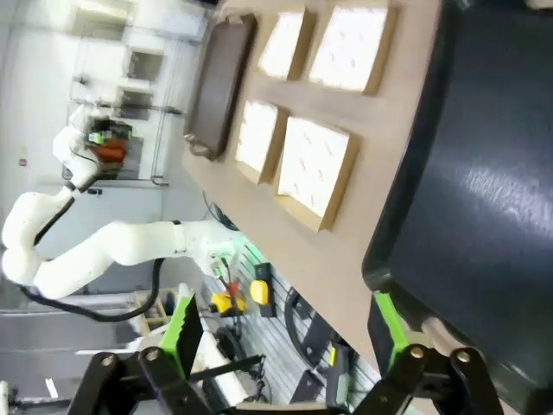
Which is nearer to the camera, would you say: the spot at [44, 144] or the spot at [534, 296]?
The spot at [534, 296].

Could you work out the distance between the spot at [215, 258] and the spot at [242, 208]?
Approximately 13.6 inches.

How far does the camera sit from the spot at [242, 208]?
Approximately 26.5 inches.

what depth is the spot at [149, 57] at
Approximately 136.5 inches.

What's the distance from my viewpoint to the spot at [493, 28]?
Approximately 9.2 inches.

